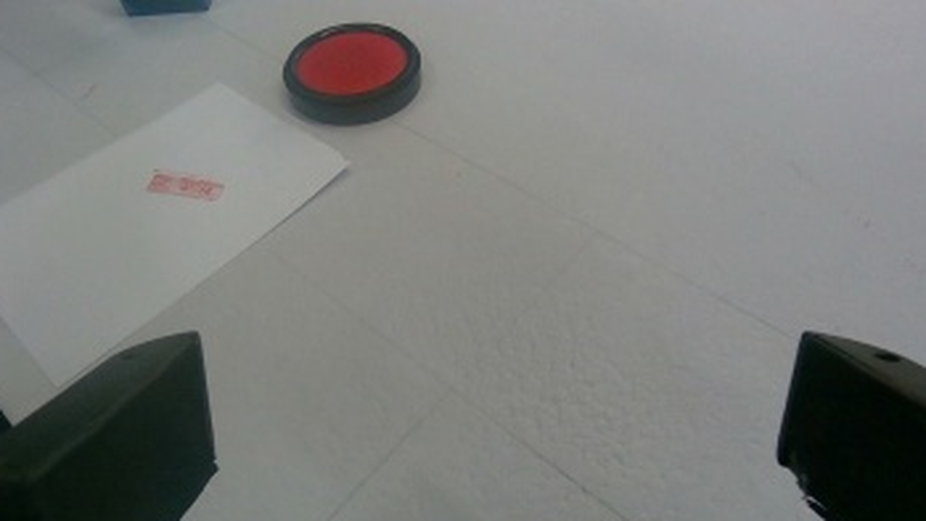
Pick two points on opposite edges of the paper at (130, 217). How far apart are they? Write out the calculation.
True span ≈ 14.5 cm
Edges: (1, 314), (268, 115)
Span in pixels = √((268 - 1)² + (314 - 115)²) = 333 px
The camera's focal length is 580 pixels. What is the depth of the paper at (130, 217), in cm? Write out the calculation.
Depth = focal length · true span / span in pixels = 580 · 14.5 / 333 = 25.3 cm
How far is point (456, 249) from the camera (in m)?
0.232
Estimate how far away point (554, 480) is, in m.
0.179
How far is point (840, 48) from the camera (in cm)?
29.3
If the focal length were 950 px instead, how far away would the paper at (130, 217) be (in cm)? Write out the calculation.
Depth = focal length · true span / span in pixels = 950 · 14.5 / 333 = 41.4 cm
